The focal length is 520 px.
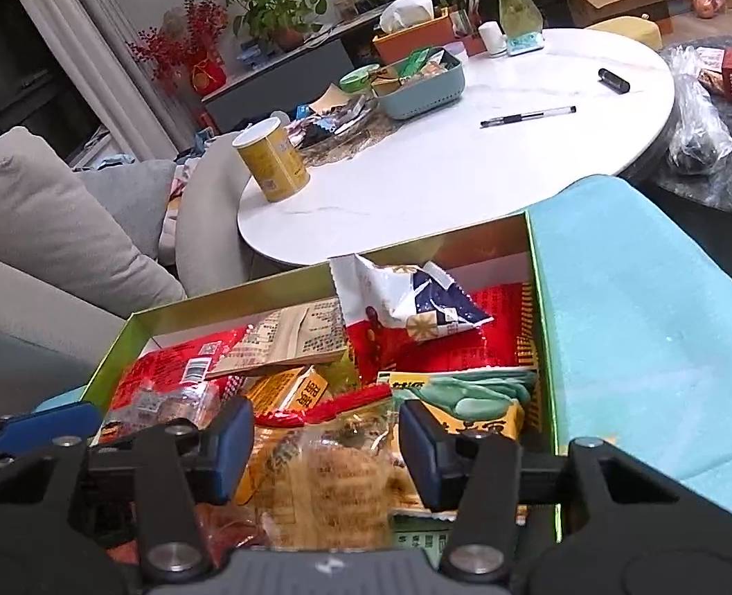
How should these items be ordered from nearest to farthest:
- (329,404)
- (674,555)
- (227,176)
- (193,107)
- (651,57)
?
(674,555) < (329,404) < (651,57) < (227,176) < (193,107)

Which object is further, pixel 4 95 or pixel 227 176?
pixel 4 95

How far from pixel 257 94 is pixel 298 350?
209.6 cm

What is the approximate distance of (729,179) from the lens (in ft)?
1.727

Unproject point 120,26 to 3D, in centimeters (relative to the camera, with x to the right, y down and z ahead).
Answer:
(-109.9, -123.6, 190.9)

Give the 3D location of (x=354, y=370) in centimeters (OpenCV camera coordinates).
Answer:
(-0.5, 3.2, 22.9)

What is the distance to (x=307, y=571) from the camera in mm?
55

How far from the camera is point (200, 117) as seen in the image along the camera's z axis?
219.1cm

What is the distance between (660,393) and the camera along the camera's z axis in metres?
0.209

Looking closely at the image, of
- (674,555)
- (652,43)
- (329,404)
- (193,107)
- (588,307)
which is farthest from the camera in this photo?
(193,107)

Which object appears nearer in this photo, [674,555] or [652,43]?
[674,555]

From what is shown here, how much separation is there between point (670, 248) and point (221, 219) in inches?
26.37

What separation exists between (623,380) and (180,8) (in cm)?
239.4

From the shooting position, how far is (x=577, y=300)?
0.274 metres

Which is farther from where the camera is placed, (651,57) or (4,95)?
(4,95)

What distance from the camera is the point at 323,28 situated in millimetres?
2026

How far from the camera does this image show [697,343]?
0.217 metres

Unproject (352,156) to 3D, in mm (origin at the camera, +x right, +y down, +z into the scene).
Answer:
(-21, -230, 821)

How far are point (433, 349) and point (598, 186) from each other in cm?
20.4

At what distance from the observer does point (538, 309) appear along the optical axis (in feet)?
0.668

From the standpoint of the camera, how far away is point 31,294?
0.425 m

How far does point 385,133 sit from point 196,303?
2.000 feet

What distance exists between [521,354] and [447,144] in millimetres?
549
